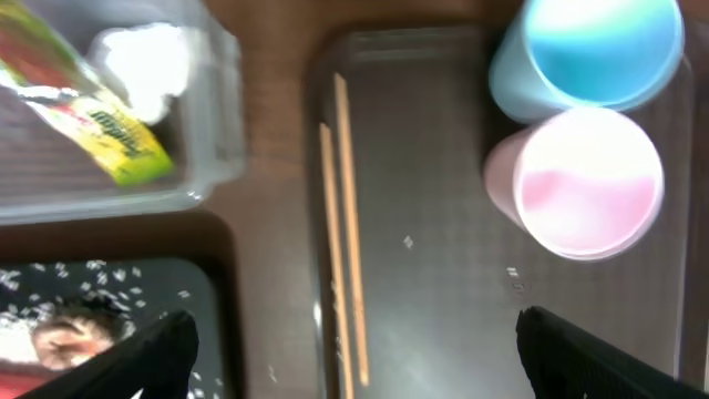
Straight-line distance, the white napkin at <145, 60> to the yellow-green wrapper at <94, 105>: 1.8 in.
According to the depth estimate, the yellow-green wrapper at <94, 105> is 9.1 in from the camera.
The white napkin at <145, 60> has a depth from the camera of 9.8 in.
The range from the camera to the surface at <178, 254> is 11.2 in.
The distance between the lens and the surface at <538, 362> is 3.4 in.
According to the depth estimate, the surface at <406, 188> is 10.7 in from the camera.
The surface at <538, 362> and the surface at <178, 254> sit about 10.7 in from each other.
